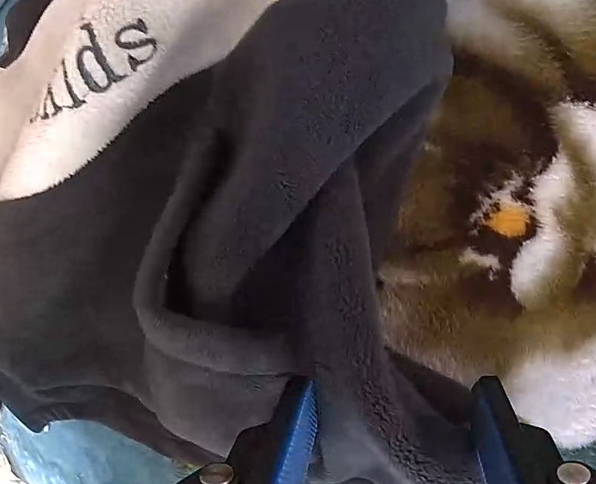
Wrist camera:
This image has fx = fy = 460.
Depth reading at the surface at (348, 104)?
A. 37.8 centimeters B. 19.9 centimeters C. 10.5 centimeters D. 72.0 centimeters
C. 10.5 centimeters

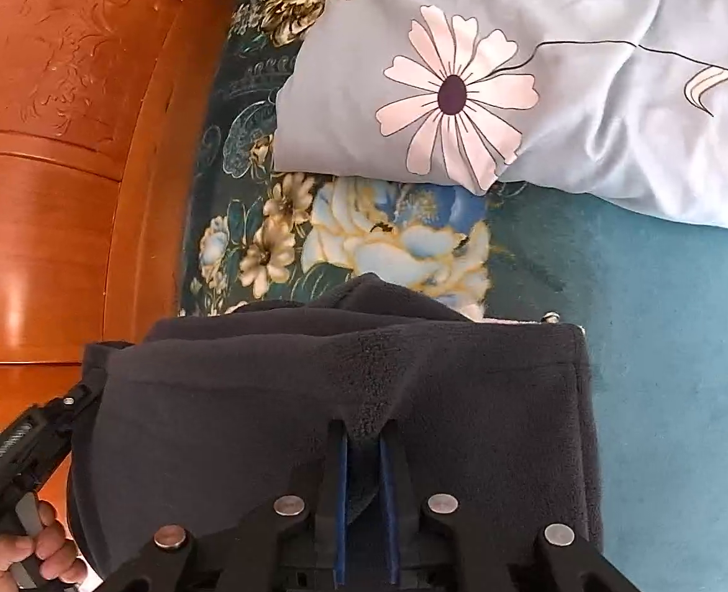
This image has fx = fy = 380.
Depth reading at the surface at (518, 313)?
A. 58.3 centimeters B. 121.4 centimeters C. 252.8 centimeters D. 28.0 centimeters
D. 28.0 centimeters

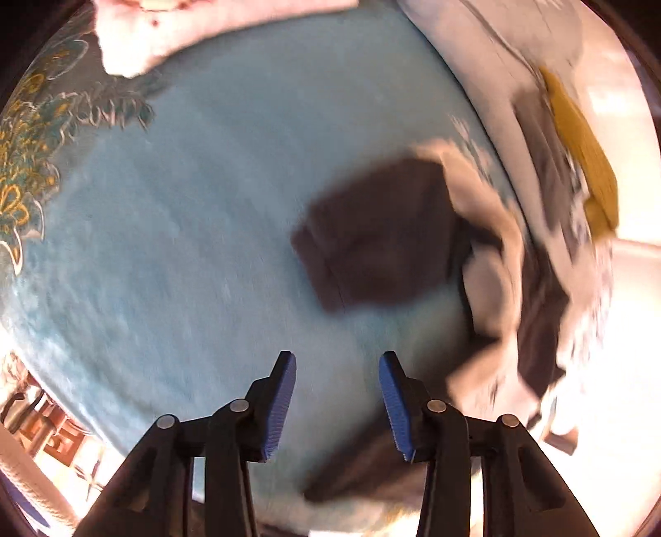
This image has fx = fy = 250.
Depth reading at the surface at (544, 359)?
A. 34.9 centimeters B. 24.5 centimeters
A. 34.9 centimeters

